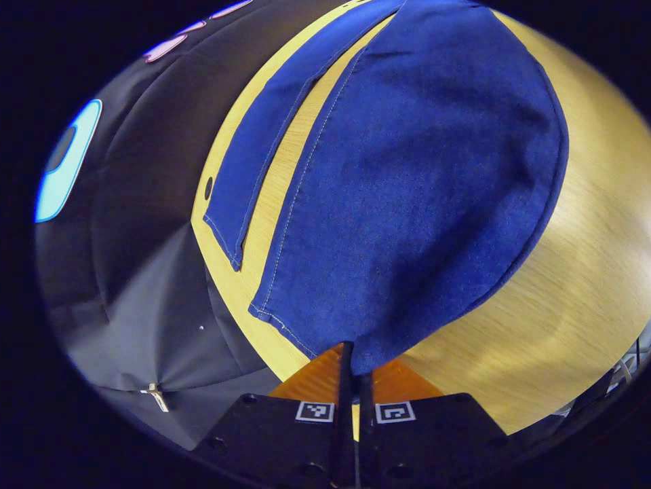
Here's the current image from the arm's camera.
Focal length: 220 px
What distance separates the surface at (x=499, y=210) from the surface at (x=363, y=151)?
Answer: 8.6 cm.
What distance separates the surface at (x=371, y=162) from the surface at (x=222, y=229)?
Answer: 25.7 cm.
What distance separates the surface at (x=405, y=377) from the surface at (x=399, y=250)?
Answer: 7.2 cm.
